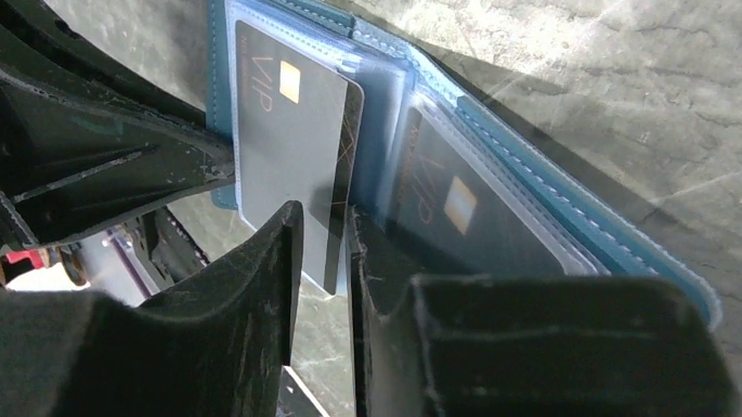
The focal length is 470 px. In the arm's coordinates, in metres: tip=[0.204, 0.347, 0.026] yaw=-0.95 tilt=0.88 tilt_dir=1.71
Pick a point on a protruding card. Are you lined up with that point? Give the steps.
Protruding card: at (291, 135)
Spot straight below the gripper: (324, 213)
Error right in the image ≈ -0.013 m
Error up in the image ≈ 0.023 m
Image right, in the arm's axes = (cos(yaw), sin(yaw)) = (cos(-0.95), sin(-0.95)) = (0.582, -0.813)
Image up, in the arm's axes = (-sin(yaw), cos(yaw)) = (0.813, 0.582)
Move = error right · image right + error up · image up = -0.013 · (0.582, -0.813) + 0.023 · (0.813, 0.582) = (0.011, 0.024) m
Goal = tip + move = (0.204, 0.347) + (0.011, 0.024) = (0.215, 0.371) m
Distance to move = √(0.011² + 0.024²) = 0.026 m
Lined up (within 0.02 m)? 0.026 ≥ 0.02, so no
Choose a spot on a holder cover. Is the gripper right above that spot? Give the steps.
Holder cover: at (546, 184)
Spot straight below the gripper: (324, 213)
Error right in the image ≈ 0.063 m
Error up in the image ≈ 0.038 m
Image right, in the arm's axes = (cos(yaw), sin(yaw)) = (cos(-0.95), sin(-0.95)) = (0.582, -0.813)
Image up, in the arm's axes = (-sin(yaw), cos(yaw)) = (0.813, 0.582)
Move = error right · image right + error up · image up = 0.063 · (0.582, -0.813) + 0.038 · (0.813, 0.582) = (0.068, -0.029) m
Goal = tip + move = (0.204, 0.347) + (0.068, -0.029) = (0.272, 0.318) m
Distance to move = √(0.068² + (-0.029)²) = 0.074 m
Lined up (within 0.02 m)? 0.074 ≥ 0.02, so no
